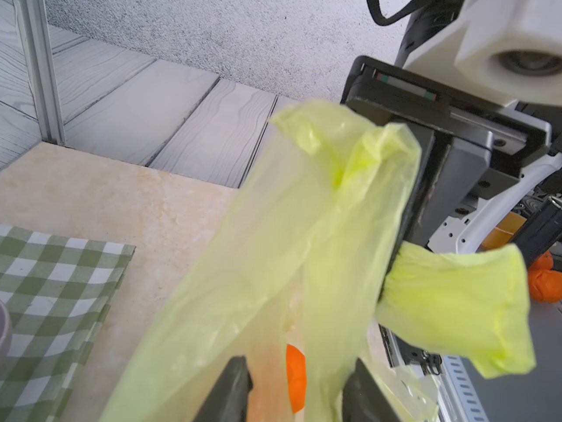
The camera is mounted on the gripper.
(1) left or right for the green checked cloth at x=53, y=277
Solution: left
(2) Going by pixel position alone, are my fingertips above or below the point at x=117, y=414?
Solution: above
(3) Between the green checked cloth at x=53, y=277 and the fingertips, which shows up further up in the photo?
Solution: the green checked cloth at x=53, y=277
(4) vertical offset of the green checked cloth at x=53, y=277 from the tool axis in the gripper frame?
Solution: 174 mm down
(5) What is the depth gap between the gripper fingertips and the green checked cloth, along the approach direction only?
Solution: approximately 242 mm
